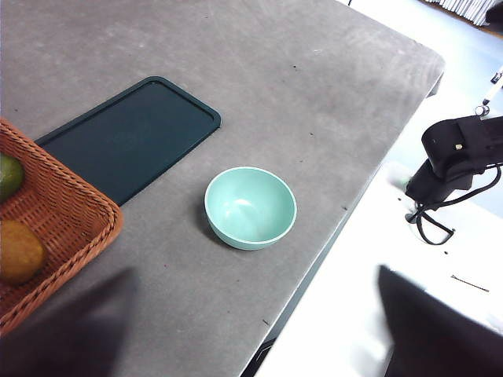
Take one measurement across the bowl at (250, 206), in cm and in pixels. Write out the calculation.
True span ≈ 11.6 cm
Edges: (219, 236), (278, 177)
Span in pixels = √((278 − 219)² + (236 − 177)²) = 83 px
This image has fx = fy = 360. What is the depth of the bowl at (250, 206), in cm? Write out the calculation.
Depth = focal length × true span / span in pixels = 360 × 11.6 / 83 = 50.3 cm
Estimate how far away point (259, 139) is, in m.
0.62
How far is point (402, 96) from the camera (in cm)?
77.7
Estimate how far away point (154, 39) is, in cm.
73.2
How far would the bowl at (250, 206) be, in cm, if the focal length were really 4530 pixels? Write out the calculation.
Depth = focal length × true span / span in pixels = 4530 × 11.6 / 83 = 633.1 cm
